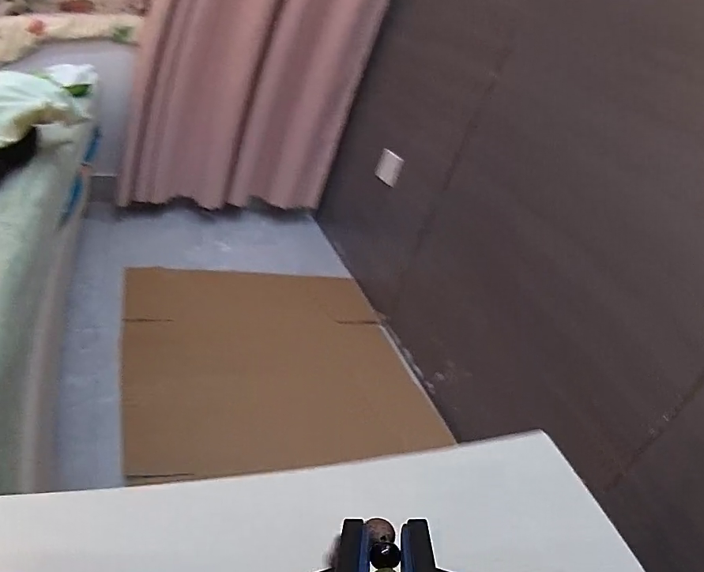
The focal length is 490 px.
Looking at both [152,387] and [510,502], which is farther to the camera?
[152,387]

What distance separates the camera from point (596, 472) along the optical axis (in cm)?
69.2

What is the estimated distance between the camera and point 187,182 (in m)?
1.537

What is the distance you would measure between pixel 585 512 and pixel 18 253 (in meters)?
0.610

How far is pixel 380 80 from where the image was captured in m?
1.491

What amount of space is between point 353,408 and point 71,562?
2.815ft

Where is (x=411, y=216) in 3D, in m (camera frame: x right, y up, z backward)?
(0.153, 0.186, -1.275)

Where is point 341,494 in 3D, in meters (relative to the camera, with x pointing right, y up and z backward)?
(-0.007, -0.131, -0.288)

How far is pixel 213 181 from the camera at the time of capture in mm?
1553

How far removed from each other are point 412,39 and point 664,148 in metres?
0.929

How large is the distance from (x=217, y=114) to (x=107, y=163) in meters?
0.389

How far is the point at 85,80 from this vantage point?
39.12 inches

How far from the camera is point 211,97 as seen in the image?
1.388m

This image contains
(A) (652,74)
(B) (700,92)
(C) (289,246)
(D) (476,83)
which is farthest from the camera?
(C) (289,246)

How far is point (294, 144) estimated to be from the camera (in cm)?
159.7

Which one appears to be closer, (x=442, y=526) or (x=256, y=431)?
(x=442, y=526)

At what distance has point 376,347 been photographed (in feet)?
4.093

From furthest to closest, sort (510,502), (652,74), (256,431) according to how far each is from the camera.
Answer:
(256,431), (652,74), (510,502)

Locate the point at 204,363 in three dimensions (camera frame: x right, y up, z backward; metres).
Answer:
(-0.323, -0.157, -1.018)

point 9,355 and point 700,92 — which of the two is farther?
point 700,92

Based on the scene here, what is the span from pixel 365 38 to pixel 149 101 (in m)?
0.700

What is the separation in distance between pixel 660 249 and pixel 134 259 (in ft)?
4.148

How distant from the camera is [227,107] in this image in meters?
1.414
